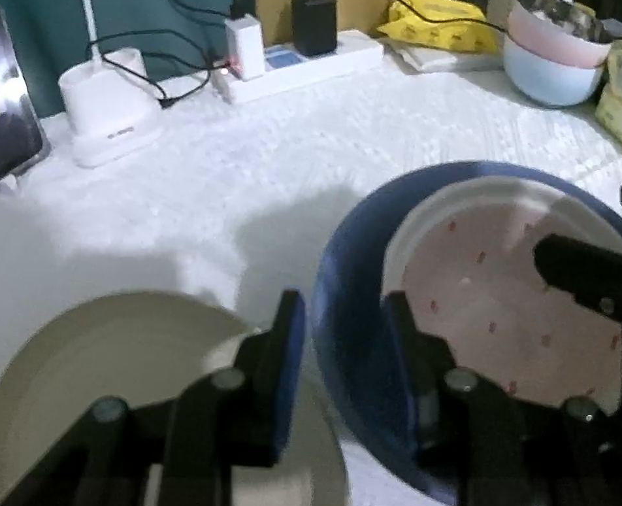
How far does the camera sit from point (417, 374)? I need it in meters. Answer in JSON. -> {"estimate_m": 0.086}
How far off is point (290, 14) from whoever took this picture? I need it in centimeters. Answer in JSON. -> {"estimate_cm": 40.2}
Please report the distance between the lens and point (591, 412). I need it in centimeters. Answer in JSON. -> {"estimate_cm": 6.4}
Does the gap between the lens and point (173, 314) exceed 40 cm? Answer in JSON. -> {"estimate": false}
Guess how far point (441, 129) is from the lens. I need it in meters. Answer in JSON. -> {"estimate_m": 0.347}
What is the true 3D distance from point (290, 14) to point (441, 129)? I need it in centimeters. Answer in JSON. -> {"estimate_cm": 22.3}
